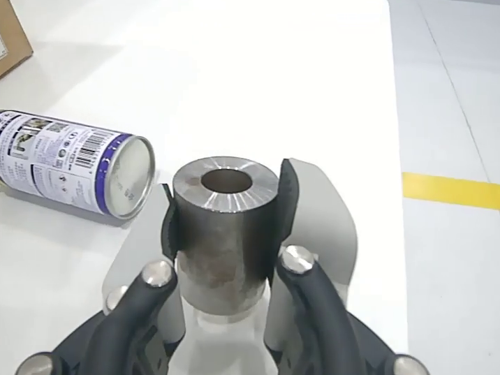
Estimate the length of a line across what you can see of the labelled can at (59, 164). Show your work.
Real span: about 4.2 cm
Edge pixels: (50, 201), (70, 121)
Apparent span = sqrt((70 - 50)^2 + (201 - 121)^2) = 82 px
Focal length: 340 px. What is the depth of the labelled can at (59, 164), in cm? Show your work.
Distance from the camera = focal length * real span / apparent span = 340 * 4.2 / 82 = 17.4 cm
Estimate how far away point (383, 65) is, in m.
0.277
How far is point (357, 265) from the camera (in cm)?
16.6
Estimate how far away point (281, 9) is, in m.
0.347
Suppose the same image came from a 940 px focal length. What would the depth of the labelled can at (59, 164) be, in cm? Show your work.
Distance from the camera = focal length * real span / apparent span = 940 * 4.2 / 82 = 48.1 cm
